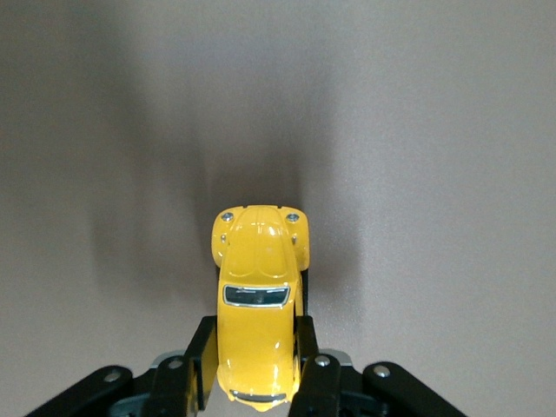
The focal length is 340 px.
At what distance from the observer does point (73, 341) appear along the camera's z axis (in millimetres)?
177

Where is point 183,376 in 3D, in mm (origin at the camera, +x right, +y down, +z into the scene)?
(-31, 54, 108)

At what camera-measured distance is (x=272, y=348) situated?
14.0 cm

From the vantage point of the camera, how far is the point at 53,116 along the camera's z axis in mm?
166

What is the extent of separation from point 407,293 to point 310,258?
0.174 ft

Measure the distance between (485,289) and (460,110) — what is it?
0.092 meters

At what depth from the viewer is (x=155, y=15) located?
160 millimetres

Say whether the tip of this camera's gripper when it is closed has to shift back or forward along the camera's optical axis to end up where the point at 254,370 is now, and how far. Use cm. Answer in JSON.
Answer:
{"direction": "back", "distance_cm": 2.2}

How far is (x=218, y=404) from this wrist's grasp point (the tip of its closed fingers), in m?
0.056

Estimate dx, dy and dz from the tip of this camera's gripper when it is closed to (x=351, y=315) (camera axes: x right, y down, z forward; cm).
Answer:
(4.8, -0.5, 1.0)

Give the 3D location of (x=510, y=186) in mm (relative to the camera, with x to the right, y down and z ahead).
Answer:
(115, -12, 166)

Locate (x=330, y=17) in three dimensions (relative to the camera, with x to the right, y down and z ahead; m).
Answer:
(0.024, -0.091, 0.159)

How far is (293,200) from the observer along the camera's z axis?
0.170 metres

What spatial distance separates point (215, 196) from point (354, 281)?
83mm

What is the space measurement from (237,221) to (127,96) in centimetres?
8.4

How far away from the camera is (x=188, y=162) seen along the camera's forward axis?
168 mm

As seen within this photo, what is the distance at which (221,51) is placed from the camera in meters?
0.161

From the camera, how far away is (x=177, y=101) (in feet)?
0.539

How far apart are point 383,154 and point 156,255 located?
0.411ft

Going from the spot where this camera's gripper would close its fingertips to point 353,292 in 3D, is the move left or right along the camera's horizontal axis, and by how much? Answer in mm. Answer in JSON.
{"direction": "right", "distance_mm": 48}

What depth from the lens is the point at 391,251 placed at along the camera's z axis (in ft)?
0.558
